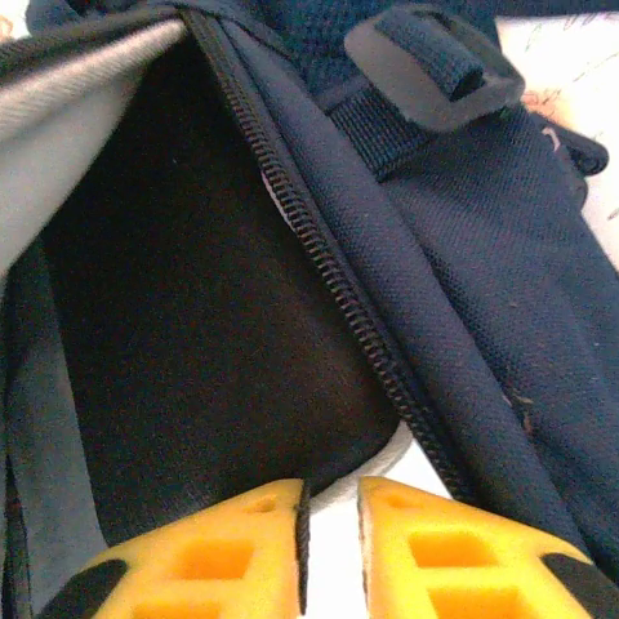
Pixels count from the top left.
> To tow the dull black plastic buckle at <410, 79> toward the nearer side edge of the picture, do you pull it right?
yes
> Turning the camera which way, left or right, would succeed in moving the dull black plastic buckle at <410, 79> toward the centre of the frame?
right
